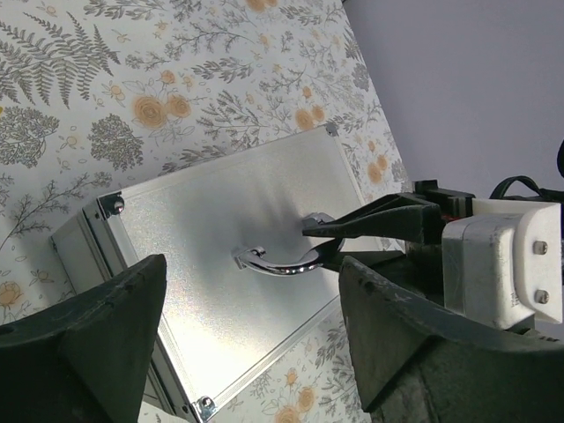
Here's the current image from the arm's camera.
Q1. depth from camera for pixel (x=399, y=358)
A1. About 8.6cm from the camera.

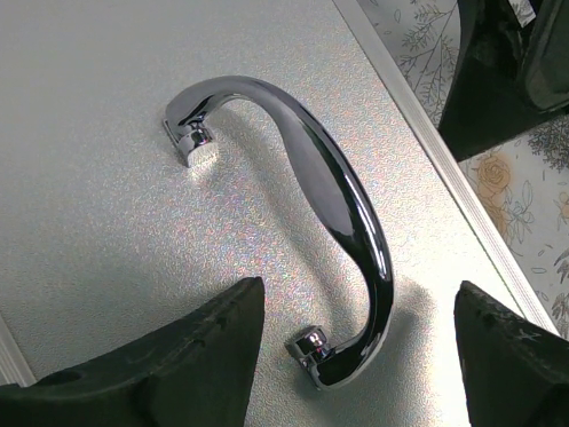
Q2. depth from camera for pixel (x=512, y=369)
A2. About 8.4cm from the camera.

